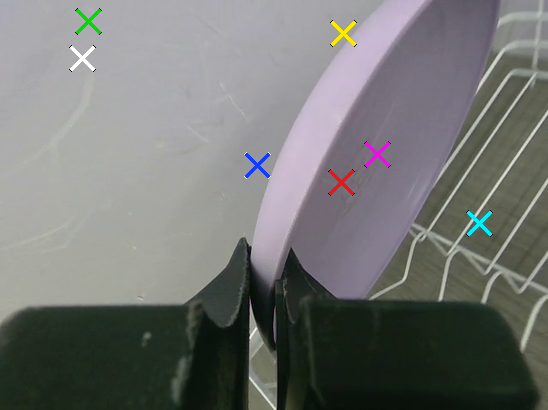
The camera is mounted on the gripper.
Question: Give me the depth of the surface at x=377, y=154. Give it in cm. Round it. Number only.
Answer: 20

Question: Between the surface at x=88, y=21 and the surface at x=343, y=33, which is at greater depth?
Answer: surface at x=343, y=33

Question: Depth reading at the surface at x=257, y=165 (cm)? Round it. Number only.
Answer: 30

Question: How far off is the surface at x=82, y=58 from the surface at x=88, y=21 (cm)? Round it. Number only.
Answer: 2

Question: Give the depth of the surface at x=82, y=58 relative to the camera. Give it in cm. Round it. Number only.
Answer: 20

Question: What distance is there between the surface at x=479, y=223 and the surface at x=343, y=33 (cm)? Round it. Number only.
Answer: 22

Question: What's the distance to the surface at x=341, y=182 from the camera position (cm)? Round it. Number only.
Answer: 18

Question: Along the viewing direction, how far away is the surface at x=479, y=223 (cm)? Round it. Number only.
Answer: 32

